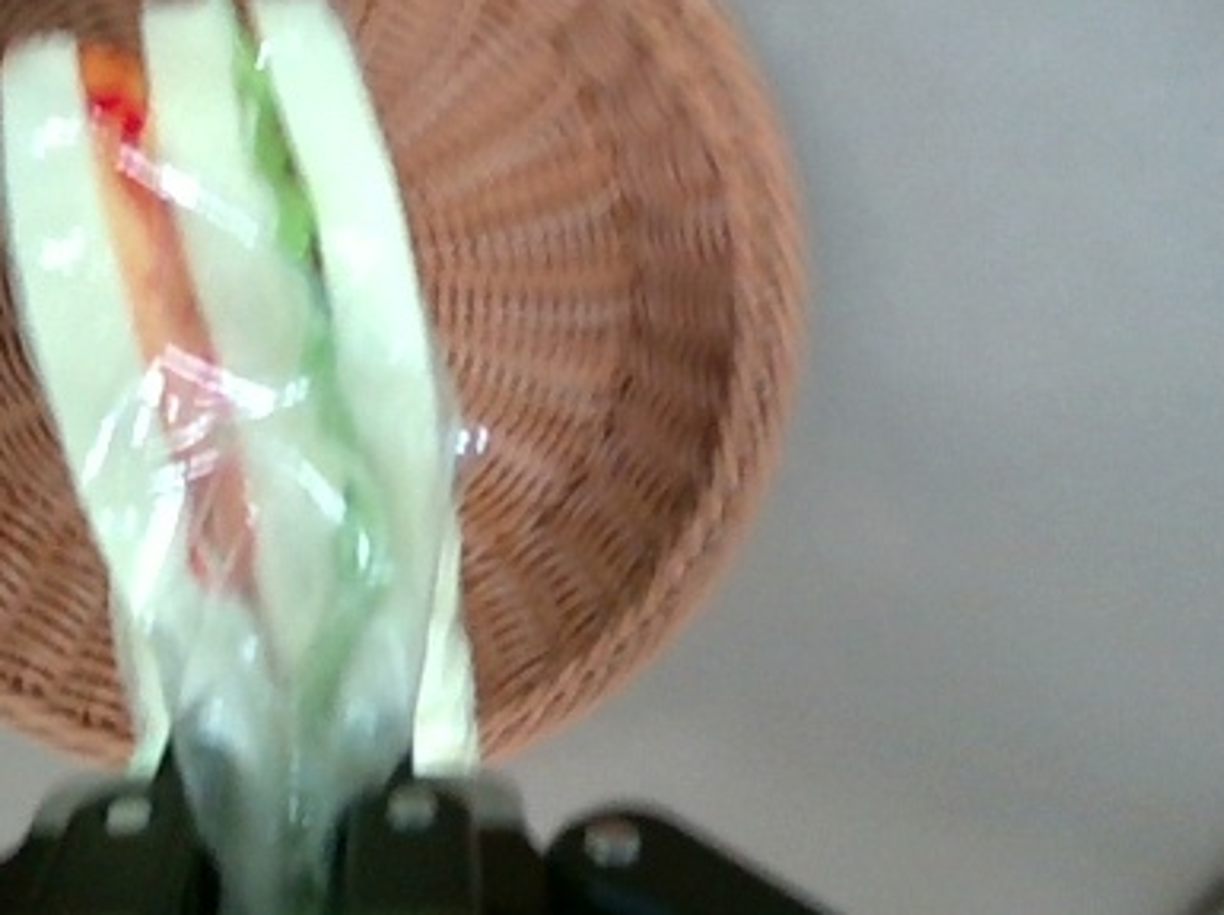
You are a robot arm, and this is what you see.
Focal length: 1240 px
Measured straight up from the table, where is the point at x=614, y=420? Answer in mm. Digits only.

17

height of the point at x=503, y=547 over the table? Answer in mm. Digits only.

18

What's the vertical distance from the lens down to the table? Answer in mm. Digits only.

356

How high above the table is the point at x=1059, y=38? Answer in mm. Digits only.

0

